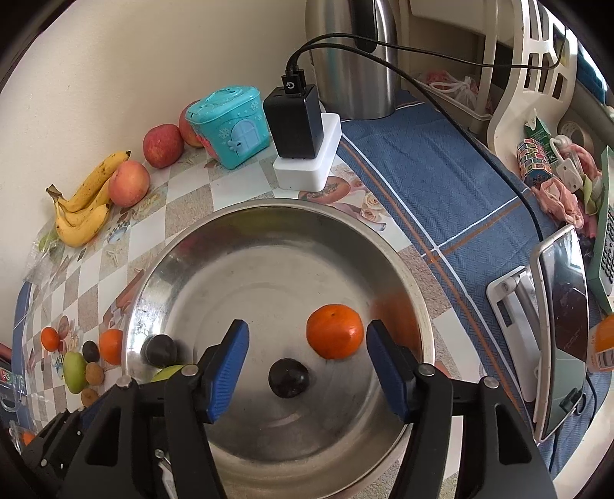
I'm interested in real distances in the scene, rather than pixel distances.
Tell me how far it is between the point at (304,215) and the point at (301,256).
0.033 m

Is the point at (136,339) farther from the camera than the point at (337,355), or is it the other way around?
the point at (136,339)

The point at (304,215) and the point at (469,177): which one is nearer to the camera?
the point at (304,215)

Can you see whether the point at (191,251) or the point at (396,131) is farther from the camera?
the point at (396,131)

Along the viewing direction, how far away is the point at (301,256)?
0.189 m

